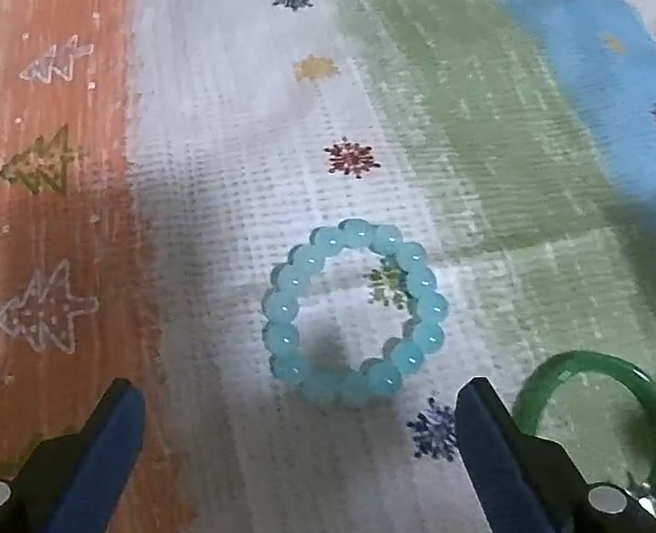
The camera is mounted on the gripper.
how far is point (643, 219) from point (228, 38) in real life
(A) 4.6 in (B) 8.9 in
B
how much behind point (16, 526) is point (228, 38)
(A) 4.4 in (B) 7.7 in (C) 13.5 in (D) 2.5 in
B
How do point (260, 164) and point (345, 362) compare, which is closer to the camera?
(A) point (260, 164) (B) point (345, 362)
B
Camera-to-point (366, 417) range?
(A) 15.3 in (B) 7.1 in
B
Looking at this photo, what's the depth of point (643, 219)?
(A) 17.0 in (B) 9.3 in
B
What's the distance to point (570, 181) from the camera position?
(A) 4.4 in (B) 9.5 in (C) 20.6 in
B
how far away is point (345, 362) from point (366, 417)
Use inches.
0.8 in
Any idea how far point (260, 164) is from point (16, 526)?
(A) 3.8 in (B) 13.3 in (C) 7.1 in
C
